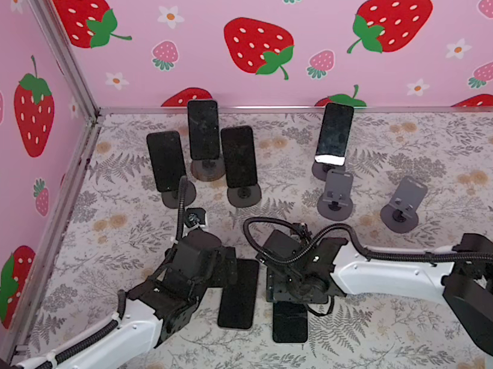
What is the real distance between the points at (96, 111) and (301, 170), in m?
0.621
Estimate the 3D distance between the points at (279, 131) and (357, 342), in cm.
56.9
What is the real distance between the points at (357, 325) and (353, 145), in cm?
46.7
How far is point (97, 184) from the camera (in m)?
1.075
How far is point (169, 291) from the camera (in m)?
0.655
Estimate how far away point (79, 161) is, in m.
1.183
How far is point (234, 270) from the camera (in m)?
0.808
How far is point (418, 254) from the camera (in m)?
0.557
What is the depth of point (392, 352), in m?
0.833
